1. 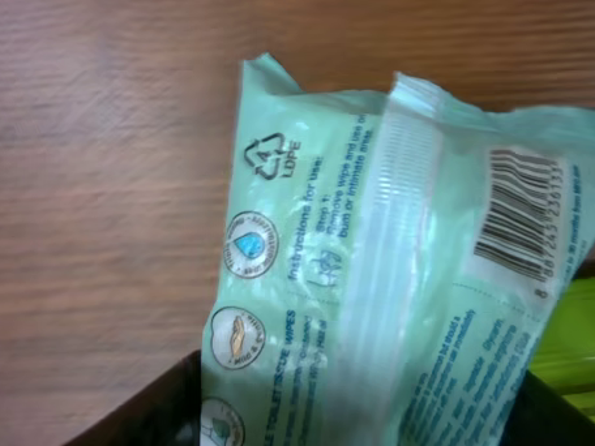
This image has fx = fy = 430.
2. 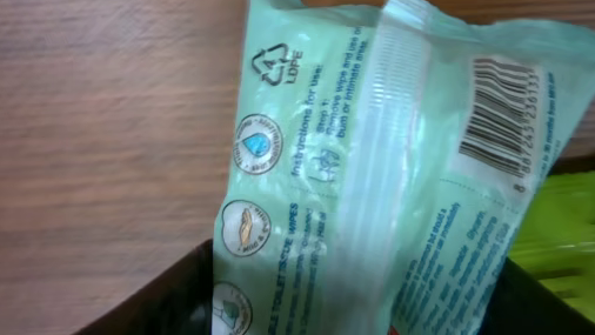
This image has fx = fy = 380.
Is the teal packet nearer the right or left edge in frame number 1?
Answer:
right
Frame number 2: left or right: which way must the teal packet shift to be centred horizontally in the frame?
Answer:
left
